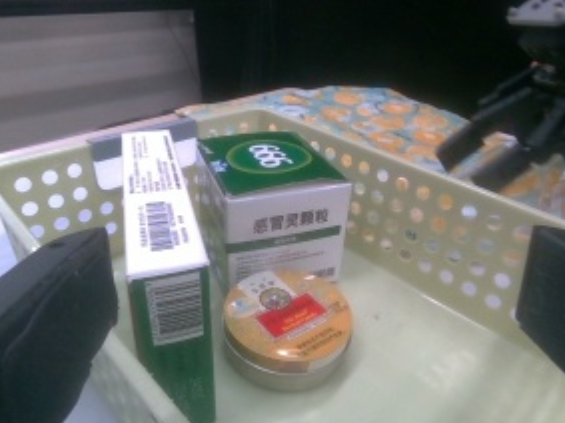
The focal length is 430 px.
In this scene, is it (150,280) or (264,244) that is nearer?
(150,280)

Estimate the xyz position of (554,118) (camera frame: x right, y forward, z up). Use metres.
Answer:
(0.194, 0.312, 0.066)

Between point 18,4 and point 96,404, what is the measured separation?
3.534ft

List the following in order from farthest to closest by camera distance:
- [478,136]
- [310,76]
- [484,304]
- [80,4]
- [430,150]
1. [310,76]
2. [80,4]
3. [430,150]
4. [478,136]
5. [484,304]

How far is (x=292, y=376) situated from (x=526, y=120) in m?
0.28

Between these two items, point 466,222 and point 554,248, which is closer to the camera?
point 554,248

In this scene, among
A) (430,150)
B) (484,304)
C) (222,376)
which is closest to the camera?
(222,376)

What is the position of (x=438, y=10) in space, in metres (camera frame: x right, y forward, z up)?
(0.342, 0.958, 0.441)

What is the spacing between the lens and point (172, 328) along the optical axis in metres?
0.16

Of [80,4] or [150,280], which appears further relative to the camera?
[80,4]

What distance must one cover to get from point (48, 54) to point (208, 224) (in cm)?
145.4

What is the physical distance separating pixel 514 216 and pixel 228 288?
165 millimetres

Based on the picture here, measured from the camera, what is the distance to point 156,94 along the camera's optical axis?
1801 millimetres

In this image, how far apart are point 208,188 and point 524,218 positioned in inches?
7.01

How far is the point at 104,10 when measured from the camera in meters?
1.13

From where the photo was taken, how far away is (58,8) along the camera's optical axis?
1043 mm

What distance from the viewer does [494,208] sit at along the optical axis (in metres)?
0.24

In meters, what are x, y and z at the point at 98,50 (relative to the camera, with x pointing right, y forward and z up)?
(-0.661, 1.545, 0.578)

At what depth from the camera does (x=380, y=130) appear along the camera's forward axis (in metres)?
0.56

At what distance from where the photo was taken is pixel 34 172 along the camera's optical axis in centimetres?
24.7

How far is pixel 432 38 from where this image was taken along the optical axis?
988mm

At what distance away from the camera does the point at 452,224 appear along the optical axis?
0.859 feet

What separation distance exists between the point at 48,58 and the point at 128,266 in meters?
1.56
